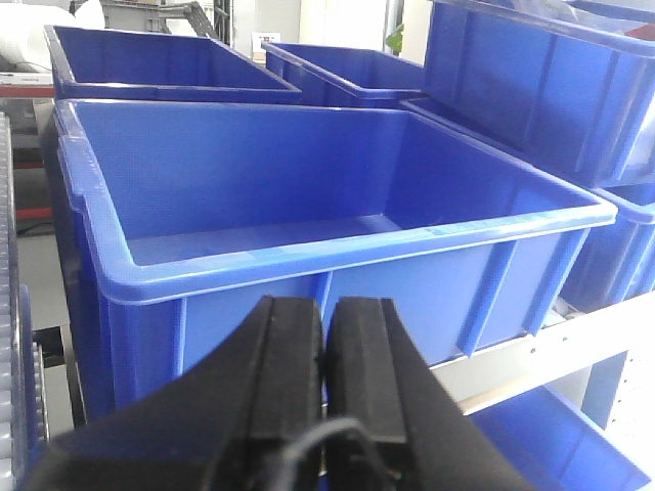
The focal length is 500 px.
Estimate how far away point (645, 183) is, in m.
0.618
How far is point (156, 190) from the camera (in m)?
0.587
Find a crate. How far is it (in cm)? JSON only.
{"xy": [105, 63], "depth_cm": 105.8}
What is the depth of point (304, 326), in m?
0.100
